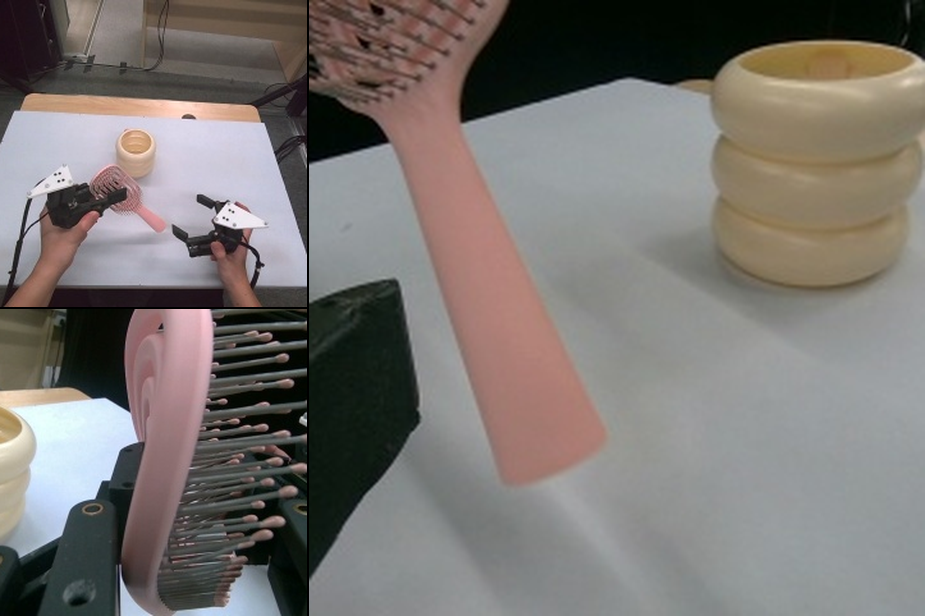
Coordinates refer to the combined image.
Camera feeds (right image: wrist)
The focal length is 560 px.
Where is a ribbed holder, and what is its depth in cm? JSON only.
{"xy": [823, 160], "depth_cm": 23.9}
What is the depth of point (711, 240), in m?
0.33
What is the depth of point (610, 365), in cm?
24.4
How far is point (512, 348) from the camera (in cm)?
14.9
